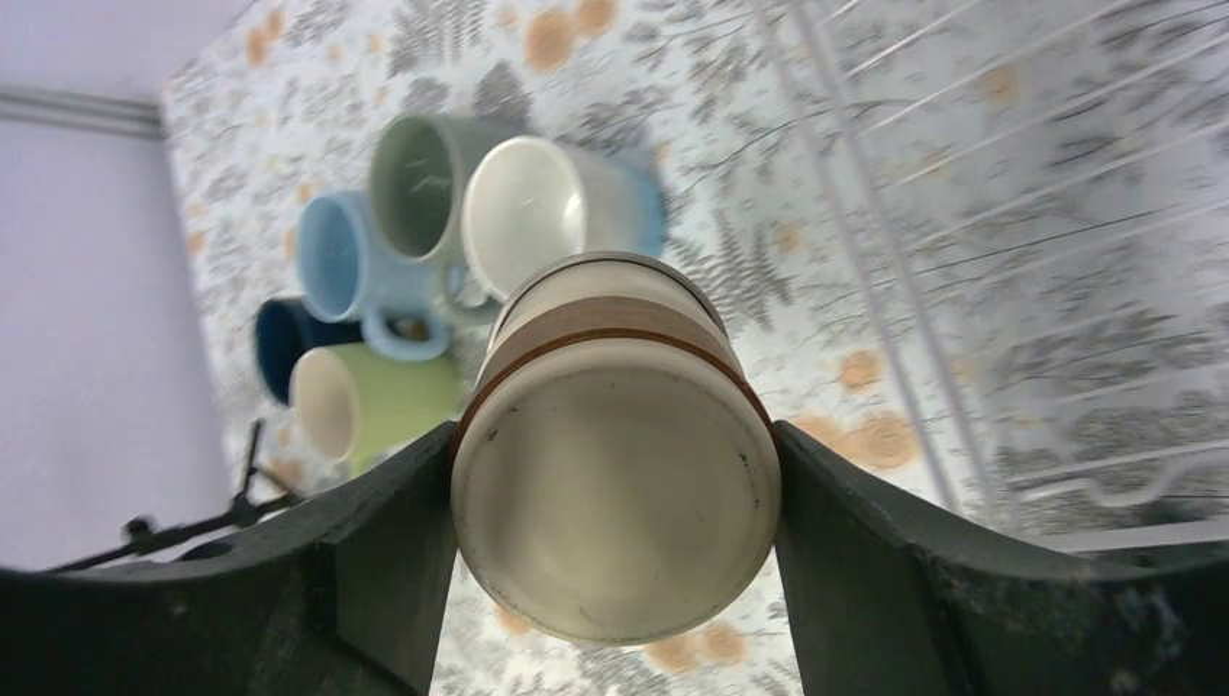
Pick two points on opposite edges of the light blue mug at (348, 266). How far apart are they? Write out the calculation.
True size ≈ 14.4 cm
Endpoints: (301, 213), (432, 359)
Size in the image = √((432 - 301)² + (359 - 213)²) = 196 px
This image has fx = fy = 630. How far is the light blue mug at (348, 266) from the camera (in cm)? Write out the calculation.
Depth = focal length · true size / size in the image = 630 · 14.4 / 196 = 46.3 cm
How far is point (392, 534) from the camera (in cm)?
9.8
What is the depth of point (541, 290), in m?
0.166
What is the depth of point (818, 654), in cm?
11.0
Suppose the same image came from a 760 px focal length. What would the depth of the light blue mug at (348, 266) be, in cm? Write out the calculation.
Depth = focal length · true size / size in the image = 760 · 14.4 / 196 = 55.8 cm
